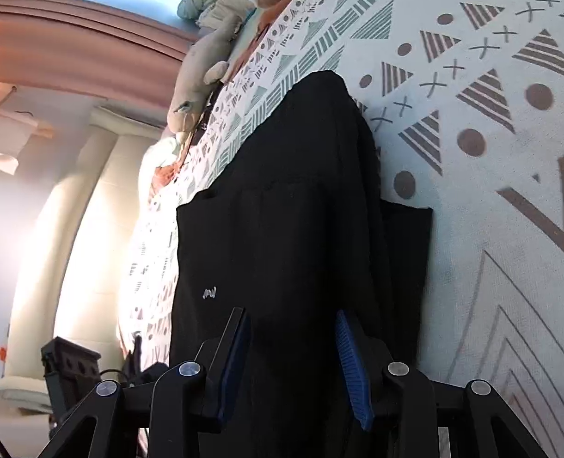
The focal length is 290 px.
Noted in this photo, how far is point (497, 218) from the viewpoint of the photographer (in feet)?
0.311

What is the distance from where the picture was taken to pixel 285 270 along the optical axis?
0.406ft

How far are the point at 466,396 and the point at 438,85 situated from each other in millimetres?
166

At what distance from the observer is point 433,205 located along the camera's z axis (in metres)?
0.126

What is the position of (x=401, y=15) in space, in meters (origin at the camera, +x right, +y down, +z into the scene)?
(0.110, -0.204, 0.195)

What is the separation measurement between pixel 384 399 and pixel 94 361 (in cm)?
32.9

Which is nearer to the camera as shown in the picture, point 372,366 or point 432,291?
point 372,366

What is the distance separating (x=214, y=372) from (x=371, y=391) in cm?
4.6

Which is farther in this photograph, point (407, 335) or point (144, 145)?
point (144, 145)

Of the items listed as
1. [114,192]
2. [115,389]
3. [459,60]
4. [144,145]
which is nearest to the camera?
[115,389]

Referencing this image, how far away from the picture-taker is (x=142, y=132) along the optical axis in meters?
1.684

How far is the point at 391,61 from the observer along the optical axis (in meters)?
0.188

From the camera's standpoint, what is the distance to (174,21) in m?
1.245

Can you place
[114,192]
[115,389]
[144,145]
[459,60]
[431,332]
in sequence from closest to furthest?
[115,389] < [431,332] < [459,60] < [114,192] < [144,145]

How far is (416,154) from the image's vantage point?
0.144 m

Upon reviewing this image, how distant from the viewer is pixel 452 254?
110 mm

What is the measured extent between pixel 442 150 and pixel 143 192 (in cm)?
153.3

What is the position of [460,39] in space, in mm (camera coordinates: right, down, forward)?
(117, -129, 130)

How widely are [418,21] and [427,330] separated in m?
0.238

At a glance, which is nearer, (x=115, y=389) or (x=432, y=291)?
(x=115, y=389)

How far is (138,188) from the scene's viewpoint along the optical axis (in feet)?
4.871

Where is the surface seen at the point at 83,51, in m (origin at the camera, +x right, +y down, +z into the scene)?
(-1.201, -1.088, 1.153)

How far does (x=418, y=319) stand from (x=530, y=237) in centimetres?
6.2
